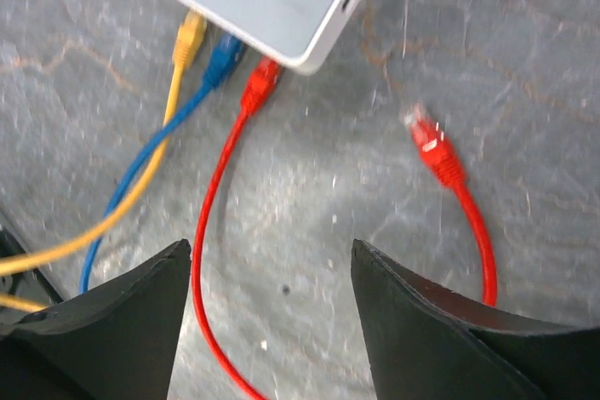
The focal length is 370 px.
Splitting the picture with one vertical line so the red connector located at (x=436, y=149) and the yellow plug located at (x=193, y=27) land on different sides, which side gets the yellow plug located at (x=193, y=27): left or right?
Answer:
left
If this image were displayed normally, would the red connector located at (x=436, y=149) show up on the left or right half?
Answer:
right
In top-left-origin pixel coordinates, would checking whether the y of the red connector located at (x=436, y=149) is below the y of the red plug located at (x=263, y=80) numerically return true?
Answer:
no
Moving the yellow plug located at (x=193, y=27) the greatest distance sideways to touch a side border, which border, right or left, would it touch?
Answer:
right
